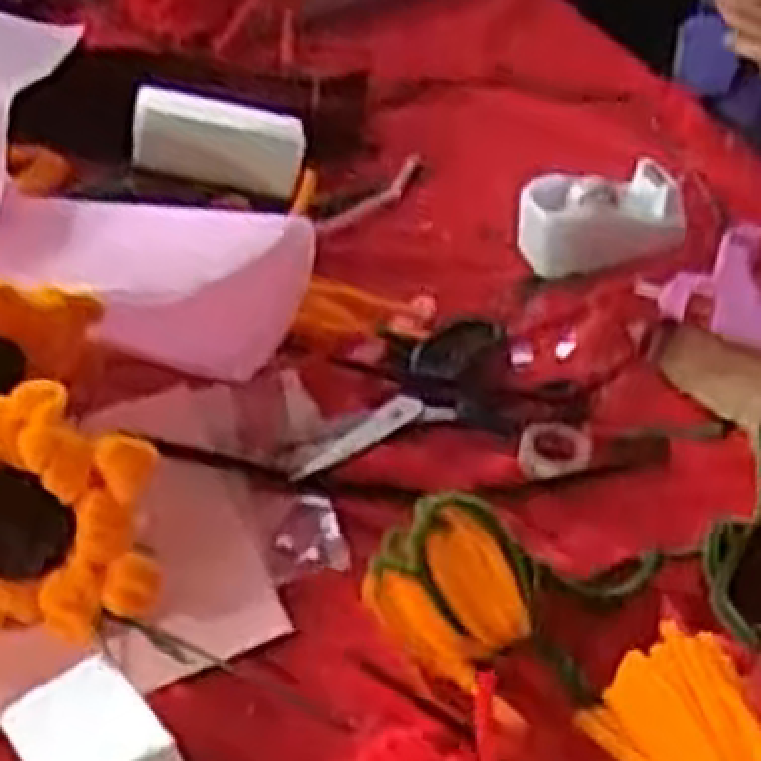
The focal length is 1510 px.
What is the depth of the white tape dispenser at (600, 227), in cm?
93.8
